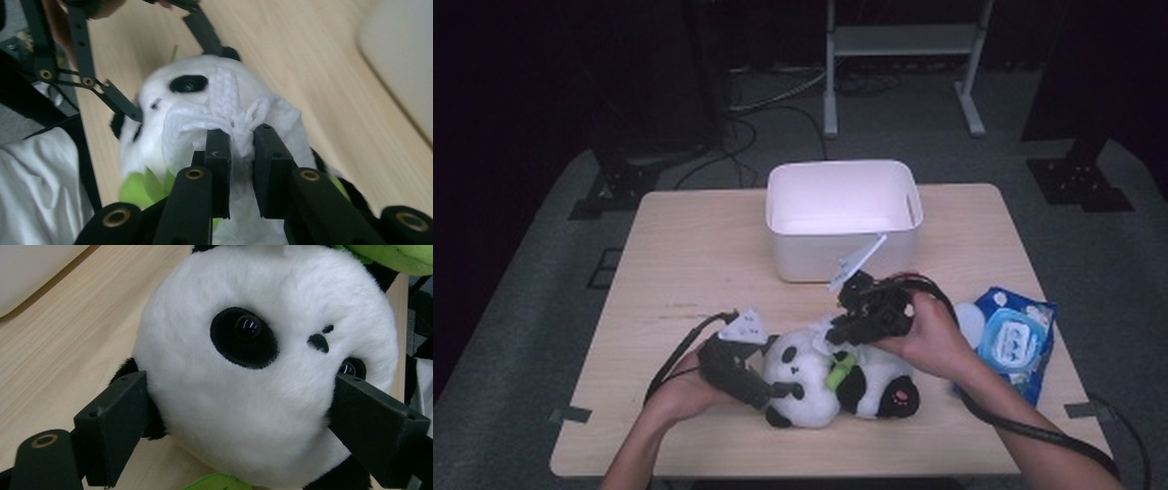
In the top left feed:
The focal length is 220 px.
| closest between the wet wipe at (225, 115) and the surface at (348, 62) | wet wipe at (225, 115) |
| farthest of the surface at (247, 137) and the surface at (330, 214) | surface at (247, 137) |
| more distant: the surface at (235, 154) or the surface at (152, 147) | surface at (152, 147) |
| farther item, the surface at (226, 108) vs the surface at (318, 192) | surface at (226, 108) |
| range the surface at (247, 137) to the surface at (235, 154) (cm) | 0.9 |
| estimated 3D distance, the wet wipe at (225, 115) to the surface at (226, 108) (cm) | 0.3 |
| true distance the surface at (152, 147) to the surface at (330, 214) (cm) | 10.5 |
